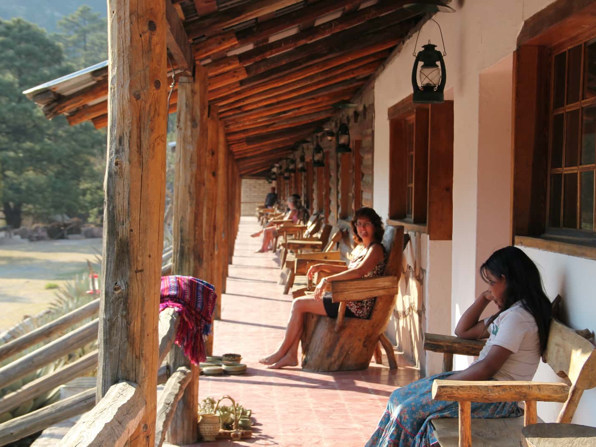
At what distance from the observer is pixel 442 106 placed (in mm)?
5215

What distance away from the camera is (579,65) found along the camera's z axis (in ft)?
9.92

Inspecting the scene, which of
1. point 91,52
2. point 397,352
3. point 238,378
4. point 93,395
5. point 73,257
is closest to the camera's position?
point 93,395

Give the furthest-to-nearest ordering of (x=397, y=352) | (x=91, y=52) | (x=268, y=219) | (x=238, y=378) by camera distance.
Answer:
(x=91, y=52) → (x=268, y=219) → (x=397, y=352) → (x=238, y=378)

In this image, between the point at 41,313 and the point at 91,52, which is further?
the point at 91,52

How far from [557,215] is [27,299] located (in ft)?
80.2

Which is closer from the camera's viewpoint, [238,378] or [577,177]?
[577,177]

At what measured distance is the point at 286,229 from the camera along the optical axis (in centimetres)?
1308

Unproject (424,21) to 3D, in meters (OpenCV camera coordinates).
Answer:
(0.93, -1.48, 5.18)

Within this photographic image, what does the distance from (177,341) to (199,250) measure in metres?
1.24

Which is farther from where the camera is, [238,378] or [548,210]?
[238,378]

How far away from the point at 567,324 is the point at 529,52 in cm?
127

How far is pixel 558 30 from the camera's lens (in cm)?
297

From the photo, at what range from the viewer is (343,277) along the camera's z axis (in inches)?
211

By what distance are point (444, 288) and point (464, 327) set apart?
6.03 feet

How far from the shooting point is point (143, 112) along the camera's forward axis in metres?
2.44

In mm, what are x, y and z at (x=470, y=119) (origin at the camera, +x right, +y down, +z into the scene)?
(1023, -617, 4180)

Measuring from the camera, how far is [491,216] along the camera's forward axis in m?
4.04

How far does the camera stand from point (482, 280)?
4.01 metres

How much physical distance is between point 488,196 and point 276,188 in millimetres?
23887

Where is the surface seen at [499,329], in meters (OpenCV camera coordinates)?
(0.79, 0.42, 2.77)

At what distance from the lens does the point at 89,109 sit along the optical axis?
4.62 m

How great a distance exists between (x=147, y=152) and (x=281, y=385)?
3.06 meters
